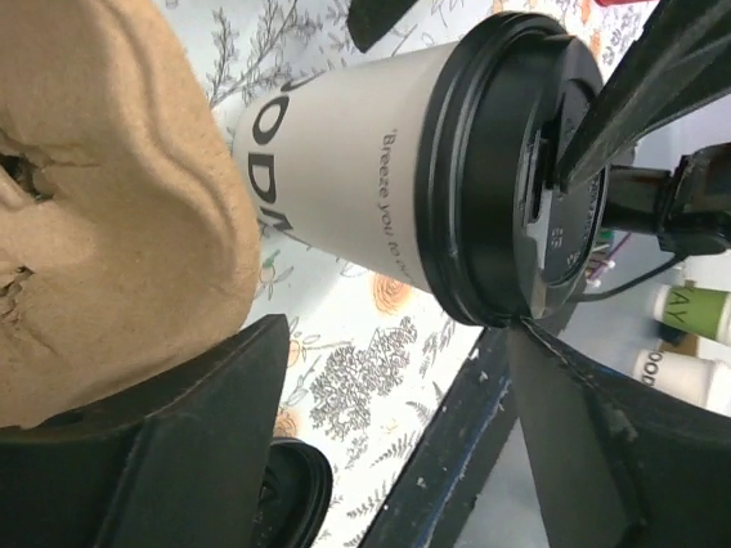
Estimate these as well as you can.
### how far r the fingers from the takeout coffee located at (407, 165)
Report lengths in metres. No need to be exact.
0.05 m

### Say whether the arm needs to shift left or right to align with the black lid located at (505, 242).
right

